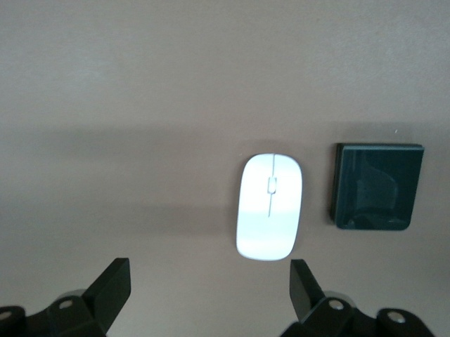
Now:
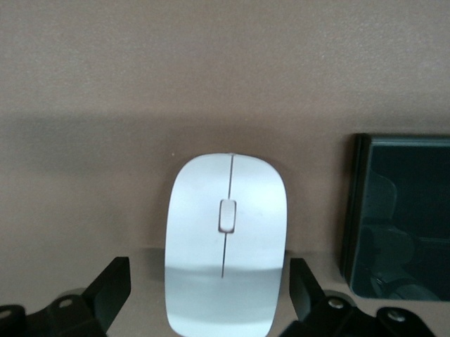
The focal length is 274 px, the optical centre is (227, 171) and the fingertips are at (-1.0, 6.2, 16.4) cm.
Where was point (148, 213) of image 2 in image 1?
[225, 186]
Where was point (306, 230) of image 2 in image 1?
[312, 194]
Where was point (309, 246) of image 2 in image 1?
[313, 203]
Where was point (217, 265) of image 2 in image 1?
[266, 210]
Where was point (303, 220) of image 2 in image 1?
[310, 189]
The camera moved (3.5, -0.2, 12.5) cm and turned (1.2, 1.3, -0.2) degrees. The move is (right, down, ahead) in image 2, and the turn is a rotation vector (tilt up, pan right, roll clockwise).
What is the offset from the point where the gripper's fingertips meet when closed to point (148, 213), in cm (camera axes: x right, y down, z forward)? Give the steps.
Same point in image 1: (225, 186)
Lens distortion: small
Corrected for the turn = (225, 186) rotated by (-1.2, -1.3, 0.2) degrees = (219, 192)
Disparity in x = 219 - 148 = 71 px
Pixels from centre = 219 - 227 = -8 px
Depth = (focal length * move right - pixels from centre * move ahead) / disparity = (274 * 3.5 - (-8) * 12.5) / 71 = (959 - (-100)) / 71 = 1059 / 71 = 14.9 cm
Right of the camera = (x - centre x) * depth / focal length = (148 - 227) * 14.9 / 274 = -4.3 cm
Down from the camera = (y - centre y) * depth / focal length = (213 - 171) * 14.9 / 274 = 2.3 cm
Offset = (right, down, depth) - fingertips = (-4.3, 2.3, 14.9) - (-1.0, 6.2, 16.4) = (-3.3, -3.9, -1.5) cm
Between the fingers? no
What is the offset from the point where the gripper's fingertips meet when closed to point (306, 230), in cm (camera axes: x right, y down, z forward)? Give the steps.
Same point in image 1: (312, 194)
Lens distortion: small
Corrected for the turn = (312, 194) rotated by (-1.2, -1.3, 0.2) degrees = (305, 200)
Disparity in y = 200 - 230 = -30 px
Pixels from centre = 200 - 171 = 29 px
Depth = (focal length * move down - pixels from centre * move ahead) / disparity = (274 * (-0.2) - 29 * 12.5) / (-30) = (-54.8 - 362.5) / (-30) = -417.3 / (-30) = 13.9 cm
Right of the camera = (x - centre x) * depth / focal length = (306 - 227) * 13.9 / 274 = 4.0 cm
Down from the camera = (y - centre y) * depth / focal length = (230 - 171) * 13.9 / 274 = 3.0 cm
Offset = (right, down, depth) - fingertips = (4.0, 3.0, 13.9) - (-1.0, 6.2, 16.4) = (5.0, -3.2, -2.5) cm
Between the fingers? no
